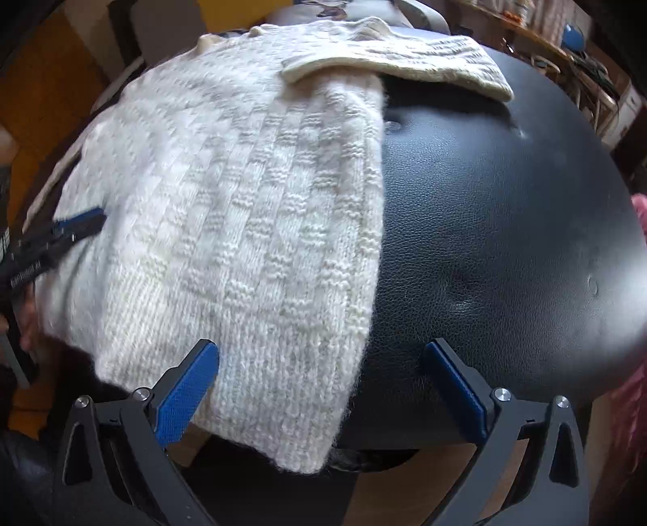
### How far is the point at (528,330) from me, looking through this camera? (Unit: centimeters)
Roughly 9.2 cm

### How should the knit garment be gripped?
Gently, without snagging the yarn

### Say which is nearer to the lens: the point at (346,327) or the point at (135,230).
The point at (346,327)

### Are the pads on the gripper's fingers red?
No, the pads on the gripper's fingers are blue.

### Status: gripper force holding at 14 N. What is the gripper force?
The gripper force is 14 N.

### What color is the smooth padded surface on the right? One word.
Black

